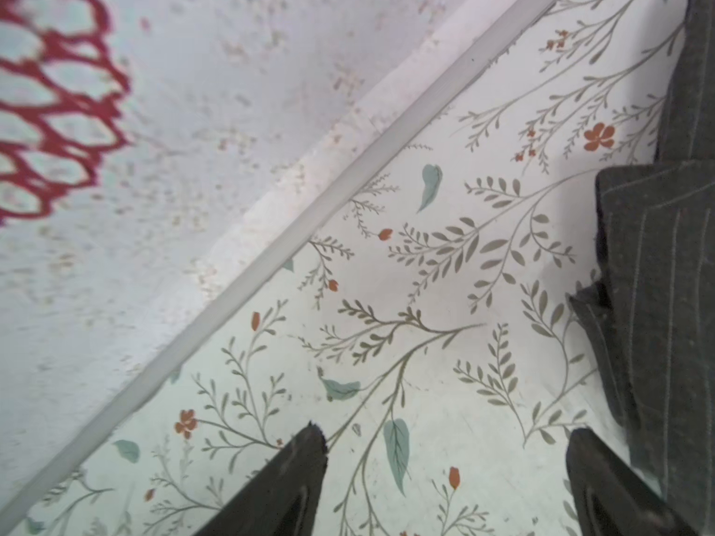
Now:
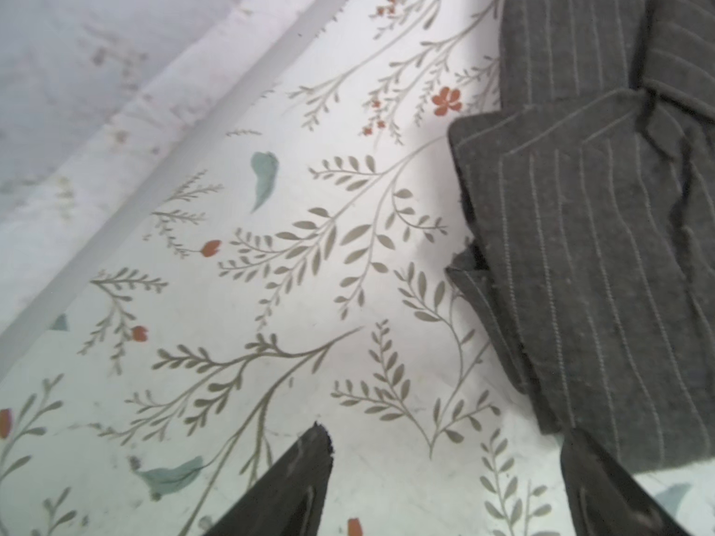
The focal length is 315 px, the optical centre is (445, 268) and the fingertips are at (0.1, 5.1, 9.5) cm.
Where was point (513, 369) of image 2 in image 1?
[615, 401]
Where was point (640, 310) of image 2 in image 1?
out of view
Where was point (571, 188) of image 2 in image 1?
out of view
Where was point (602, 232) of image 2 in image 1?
out of view
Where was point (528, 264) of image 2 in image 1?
[653, 316]
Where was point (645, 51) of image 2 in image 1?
out of view
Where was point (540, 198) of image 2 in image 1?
[679, 256]
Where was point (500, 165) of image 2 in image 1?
[643, 218]
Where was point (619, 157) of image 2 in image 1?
out of view
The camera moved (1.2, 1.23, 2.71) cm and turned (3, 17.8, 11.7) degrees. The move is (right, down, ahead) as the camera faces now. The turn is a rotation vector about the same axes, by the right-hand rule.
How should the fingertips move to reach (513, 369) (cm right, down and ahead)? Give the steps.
Match in image 1: (615, 401)
Lens distortion: small, but non-square pixels can throw off triangulation
Depth by eye ≈ 11.6 cm
Right of the camera ≈ 2.5 cm
Down from the camera ≈ 3.5 cm
From the fingertips = (right, down, depth) − fingertips = (2.5, 3.5, 11.6) − (0.1, 5.1, 9.5) = (2.4, -1.6, 2.1) cm
If I closed now, would that point be between the fingertips? no
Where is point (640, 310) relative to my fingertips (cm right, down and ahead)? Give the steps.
Match in image 1: out of view, so can't triangulate
Depth by eye ≈ 10.5 cm
Right of the camera = (x − centre x) × depth ÷ focal length = (640 − 445) × 10.5 ÷ 315 = 6.5 cm
Down from the camera = (y − centre y) × depth ÷ focal length = (310 − 268) × 10.5 ÷ 315 = 1.4 cm
From the fingertips = (right, down, depth) − fingertips = (6.5, 1.4, 10.5) − (0.1, 5.1, 9.5) = (6.4, -3.7, 1.0) cm
If I closed now, would that point be between the fingertips? no
